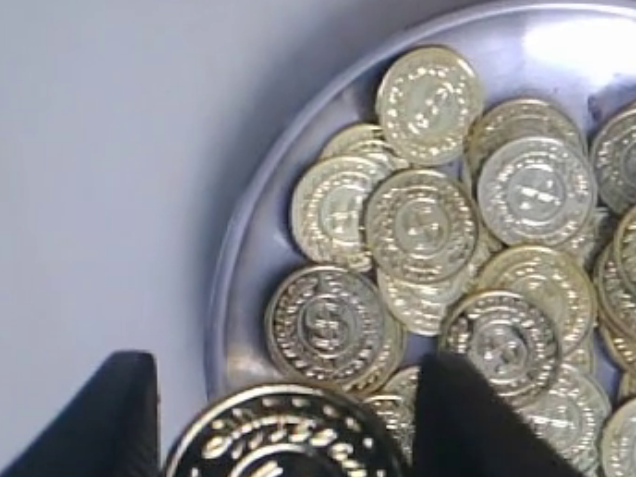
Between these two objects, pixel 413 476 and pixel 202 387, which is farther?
pixel 202 387

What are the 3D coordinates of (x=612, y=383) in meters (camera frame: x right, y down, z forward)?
(0.085, 0.041, 0.272)

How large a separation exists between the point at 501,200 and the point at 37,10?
151mm

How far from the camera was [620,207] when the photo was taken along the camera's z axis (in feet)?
0.894

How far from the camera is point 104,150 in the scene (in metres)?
0.271

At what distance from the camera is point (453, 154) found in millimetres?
270

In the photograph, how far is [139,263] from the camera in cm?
27.0

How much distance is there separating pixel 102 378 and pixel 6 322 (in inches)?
6.89

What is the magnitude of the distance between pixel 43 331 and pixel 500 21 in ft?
0.534

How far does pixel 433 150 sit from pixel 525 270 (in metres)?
0.044

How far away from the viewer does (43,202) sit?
270 millimetres

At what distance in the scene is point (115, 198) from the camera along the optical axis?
27.1 cm

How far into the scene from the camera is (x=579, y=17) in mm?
268

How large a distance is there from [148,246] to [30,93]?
0.194ft

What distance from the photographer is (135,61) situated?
10.74 inches

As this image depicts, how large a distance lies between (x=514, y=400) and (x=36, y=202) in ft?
0.494

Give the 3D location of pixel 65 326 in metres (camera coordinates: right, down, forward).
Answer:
(-0.074, 0.026, 0.269)

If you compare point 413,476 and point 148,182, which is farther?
point 148,182

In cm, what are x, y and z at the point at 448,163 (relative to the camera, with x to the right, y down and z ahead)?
(3.9, -2.2, 27.1)

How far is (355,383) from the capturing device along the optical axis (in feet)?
0.864

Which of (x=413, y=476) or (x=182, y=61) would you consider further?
(x=182, y=61)
